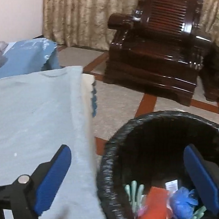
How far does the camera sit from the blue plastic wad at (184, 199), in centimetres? 35.9 cm
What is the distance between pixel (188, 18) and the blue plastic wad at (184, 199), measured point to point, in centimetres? 169.2 cm
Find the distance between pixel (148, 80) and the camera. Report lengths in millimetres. 1293 mm
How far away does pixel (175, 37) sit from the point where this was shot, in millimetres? 1482 mm
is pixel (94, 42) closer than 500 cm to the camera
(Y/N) Y
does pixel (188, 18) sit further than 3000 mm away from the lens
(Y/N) N
